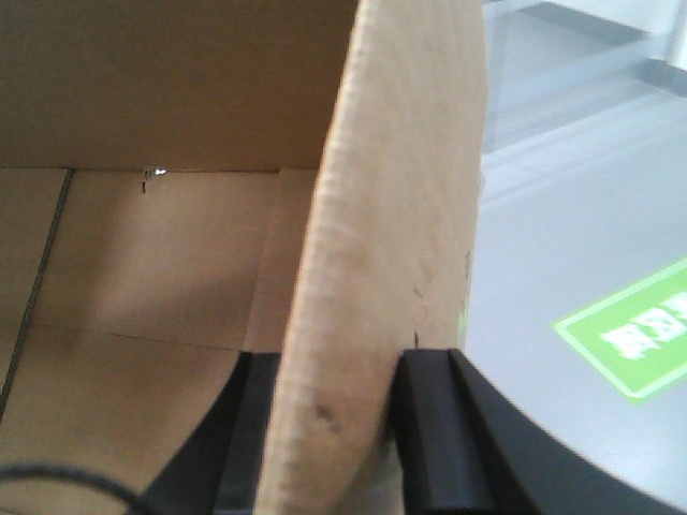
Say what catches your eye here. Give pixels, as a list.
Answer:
- green marking [638,333]

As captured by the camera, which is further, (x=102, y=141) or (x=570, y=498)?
(x=102, y=141)

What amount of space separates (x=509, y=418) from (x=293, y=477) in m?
0.035

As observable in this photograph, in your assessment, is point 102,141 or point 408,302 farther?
point 102,141

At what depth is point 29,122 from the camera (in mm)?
349

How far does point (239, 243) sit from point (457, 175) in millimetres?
216

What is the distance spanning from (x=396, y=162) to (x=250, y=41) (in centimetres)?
15.4

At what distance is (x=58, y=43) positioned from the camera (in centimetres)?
27.1

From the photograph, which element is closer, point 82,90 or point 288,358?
point 288,358

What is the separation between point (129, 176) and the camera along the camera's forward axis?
0.403 meters

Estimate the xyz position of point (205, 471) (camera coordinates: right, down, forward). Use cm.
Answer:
(-2.0, 3.3, 7.7)

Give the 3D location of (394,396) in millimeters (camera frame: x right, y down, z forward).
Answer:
(10, 30, 102)

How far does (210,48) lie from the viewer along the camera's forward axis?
9.33 inches

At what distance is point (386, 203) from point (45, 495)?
1.239 ft

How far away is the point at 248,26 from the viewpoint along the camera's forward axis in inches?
9.36

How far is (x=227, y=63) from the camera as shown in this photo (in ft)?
0.784

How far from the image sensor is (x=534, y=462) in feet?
0.239

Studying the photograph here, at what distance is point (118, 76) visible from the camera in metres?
0.272
